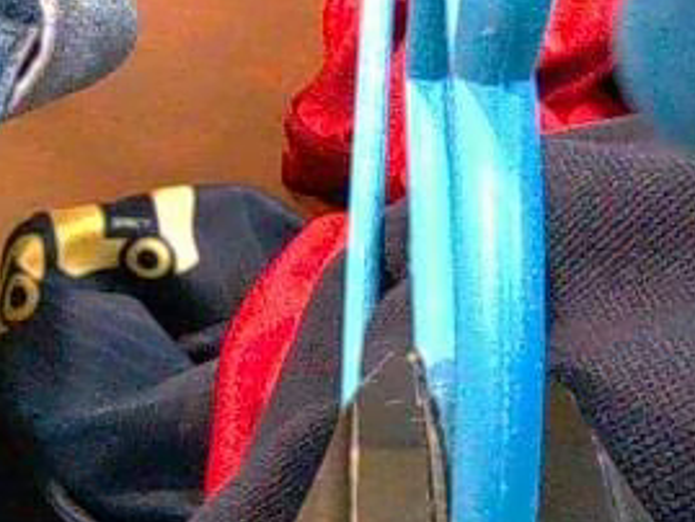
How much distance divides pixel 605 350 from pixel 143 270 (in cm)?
18.0

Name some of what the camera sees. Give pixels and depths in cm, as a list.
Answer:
- blue bar (487,288): 6.4 cm

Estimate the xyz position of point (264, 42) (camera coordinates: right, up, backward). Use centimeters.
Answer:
(-3.3, 8.7, -41.8)

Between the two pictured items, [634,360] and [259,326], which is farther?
[259,326]

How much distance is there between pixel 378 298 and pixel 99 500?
12.1 cm

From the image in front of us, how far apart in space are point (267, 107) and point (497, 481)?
1.050 ft

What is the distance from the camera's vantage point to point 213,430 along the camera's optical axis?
203 mm

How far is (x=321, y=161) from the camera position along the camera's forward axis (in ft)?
0.949

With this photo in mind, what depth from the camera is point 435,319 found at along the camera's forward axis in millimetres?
95

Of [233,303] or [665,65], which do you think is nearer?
[665,65]

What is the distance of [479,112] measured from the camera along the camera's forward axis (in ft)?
0.207

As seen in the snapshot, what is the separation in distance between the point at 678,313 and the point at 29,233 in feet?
0.645

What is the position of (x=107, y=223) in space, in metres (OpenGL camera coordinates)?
(-0.061, 0.010, -0.267)

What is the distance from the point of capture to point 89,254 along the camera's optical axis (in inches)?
10.27

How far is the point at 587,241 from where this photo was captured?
11.0cm

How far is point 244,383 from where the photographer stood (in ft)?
0.650

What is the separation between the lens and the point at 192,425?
21.2 centimetres
